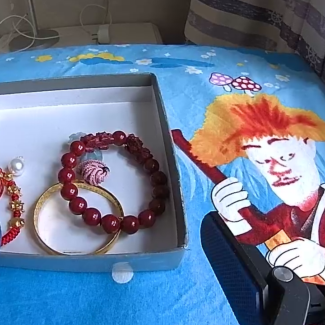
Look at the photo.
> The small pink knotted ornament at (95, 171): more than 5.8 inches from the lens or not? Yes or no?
Yes
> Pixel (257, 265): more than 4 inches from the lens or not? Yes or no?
No
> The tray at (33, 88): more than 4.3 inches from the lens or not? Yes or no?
Yes
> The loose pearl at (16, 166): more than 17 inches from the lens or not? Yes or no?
No
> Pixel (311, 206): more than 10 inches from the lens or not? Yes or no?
No
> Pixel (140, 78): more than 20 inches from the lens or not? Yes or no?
No
